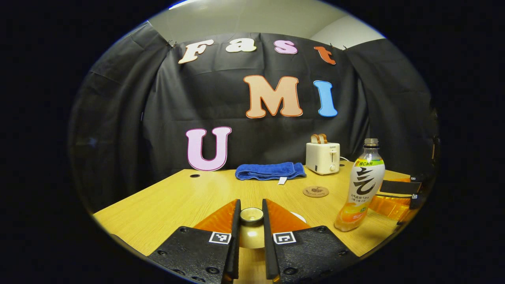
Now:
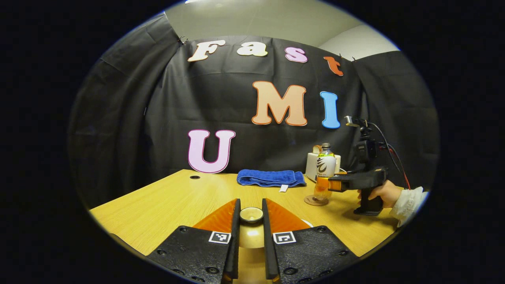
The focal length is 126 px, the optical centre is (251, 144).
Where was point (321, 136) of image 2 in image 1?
[318, 125]
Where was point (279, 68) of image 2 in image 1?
[269, 61]
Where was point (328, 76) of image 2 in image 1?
[320, 65]
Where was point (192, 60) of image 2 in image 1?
[183, 62]
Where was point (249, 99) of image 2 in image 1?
[241, 94]
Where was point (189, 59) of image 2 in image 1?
[179, 61]
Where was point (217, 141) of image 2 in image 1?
[215, 139]
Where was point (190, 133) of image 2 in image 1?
[187, 133]
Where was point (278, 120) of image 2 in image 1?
[273, 113]
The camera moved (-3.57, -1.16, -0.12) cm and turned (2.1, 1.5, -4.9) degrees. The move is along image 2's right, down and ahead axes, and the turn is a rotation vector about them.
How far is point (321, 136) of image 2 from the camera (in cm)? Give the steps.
In image 1: (318, 125)
Lens distortion: too large to triangulate
Depth by eye ~ 74.6 cm
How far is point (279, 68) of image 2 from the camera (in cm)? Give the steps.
In image 1: (269, 61)
Lens distortion: too large to triangulate
Depth by eye ~ 72.6 cm
